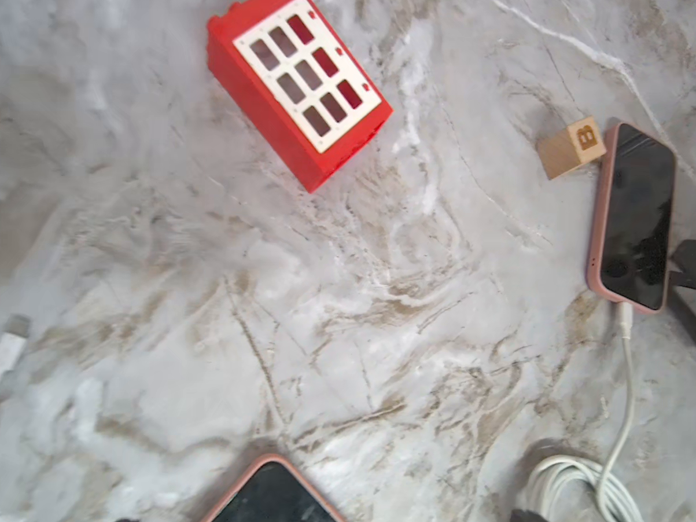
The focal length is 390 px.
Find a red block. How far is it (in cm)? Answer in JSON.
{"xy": [282, 63], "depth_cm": 21.9}
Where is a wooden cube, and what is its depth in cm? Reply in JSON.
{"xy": [571, 147], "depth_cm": 29.2}
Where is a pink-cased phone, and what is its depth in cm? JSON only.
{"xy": [267, 458], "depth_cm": 21.6}
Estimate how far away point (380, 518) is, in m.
0.245
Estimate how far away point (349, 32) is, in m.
0.273
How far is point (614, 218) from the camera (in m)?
0.322
